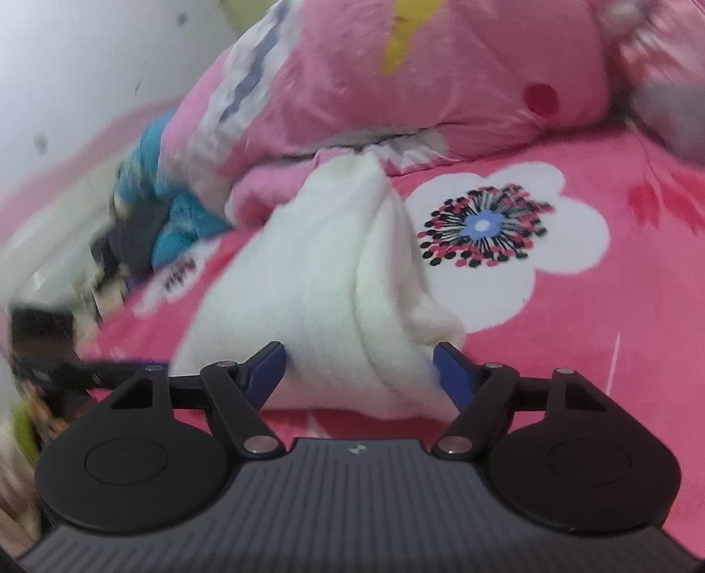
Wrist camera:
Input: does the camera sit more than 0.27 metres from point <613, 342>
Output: no
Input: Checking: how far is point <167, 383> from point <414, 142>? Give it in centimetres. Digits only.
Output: 47.5
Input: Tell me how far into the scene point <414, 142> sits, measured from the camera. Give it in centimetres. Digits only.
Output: 46.6
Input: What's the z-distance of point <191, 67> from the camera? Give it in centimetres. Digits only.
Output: 142.9
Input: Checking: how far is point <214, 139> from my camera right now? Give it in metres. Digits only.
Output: 0.513
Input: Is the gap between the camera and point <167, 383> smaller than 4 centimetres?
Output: no
